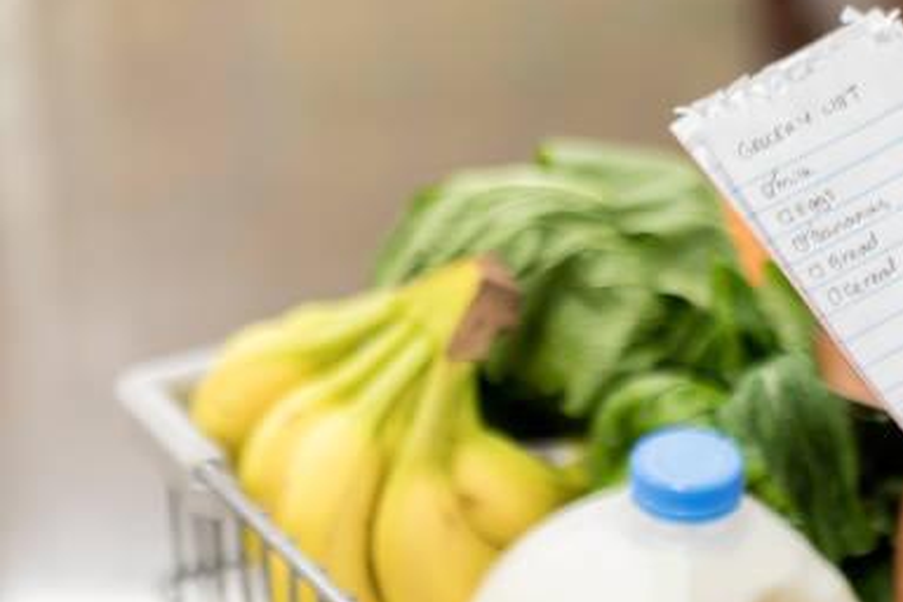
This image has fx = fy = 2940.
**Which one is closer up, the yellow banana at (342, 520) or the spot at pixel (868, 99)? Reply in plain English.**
The spot at pixel (868, 99) is in front.

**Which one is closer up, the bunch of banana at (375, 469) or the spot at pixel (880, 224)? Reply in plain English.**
The spot at pixel (880, 224) is in front.

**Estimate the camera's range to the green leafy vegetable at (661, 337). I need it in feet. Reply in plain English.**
I'd say 4.5 feet.

